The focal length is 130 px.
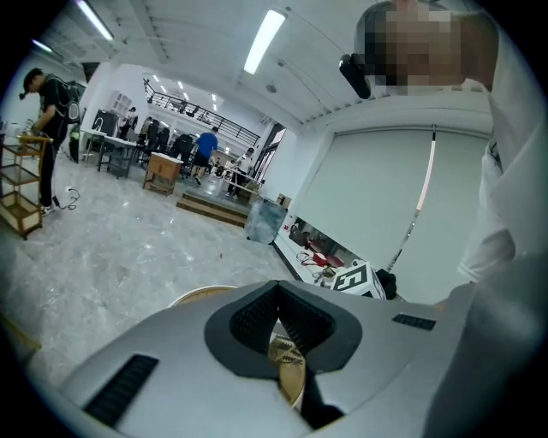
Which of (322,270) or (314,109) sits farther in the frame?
(314,109)

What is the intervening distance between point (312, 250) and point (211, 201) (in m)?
2.235

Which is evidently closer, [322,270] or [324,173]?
[322,270]

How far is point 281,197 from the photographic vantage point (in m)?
2.680

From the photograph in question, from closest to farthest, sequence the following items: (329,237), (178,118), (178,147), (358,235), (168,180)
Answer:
(358,235)
(329,237)
(168,180)
(178,147)
(178,118)

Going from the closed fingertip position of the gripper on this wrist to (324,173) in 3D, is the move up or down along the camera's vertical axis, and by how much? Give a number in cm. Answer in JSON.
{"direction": "up", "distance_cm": 85.7}

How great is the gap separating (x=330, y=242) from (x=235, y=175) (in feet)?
9.193

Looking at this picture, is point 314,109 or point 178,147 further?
point 178,147

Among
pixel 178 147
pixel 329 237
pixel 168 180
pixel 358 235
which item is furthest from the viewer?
pixel 178 147

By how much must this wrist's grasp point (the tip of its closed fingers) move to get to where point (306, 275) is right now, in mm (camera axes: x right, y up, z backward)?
(397, -711, -1490)

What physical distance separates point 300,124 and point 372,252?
10.509 ft

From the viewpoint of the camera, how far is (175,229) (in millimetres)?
1463

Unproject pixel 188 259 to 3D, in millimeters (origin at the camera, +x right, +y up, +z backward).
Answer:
(-889, -428, -1152)

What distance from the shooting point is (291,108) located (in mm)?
2367

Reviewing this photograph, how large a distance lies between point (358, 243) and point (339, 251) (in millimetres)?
305

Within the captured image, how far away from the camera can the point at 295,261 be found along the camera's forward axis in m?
1.862

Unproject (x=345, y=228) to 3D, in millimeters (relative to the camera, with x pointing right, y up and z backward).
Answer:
(921, -141, -1575)

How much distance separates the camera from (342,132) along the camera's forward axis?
6.630 feet

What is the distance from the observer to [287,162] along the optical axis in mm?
3055

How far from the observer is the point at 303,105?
2130 millimetres

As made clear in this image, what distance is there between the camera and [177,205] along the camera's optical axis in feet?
6.706

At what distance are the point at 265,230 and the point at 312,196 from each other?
1056 mm

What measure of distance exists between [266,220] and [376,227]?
1.669 m

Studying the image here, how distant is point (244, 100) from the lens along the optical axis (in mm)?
2246

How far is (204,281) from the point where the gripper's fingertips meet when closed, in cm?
124.3

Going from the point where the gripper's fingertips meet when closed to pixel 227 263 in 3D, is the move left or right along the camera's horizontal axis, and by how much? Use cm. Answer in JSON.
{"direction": "left", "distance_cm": 56.9}

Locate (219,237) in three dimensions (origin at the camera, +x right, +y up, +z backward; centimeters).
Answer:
(-85.7, -29.7, -188.7)
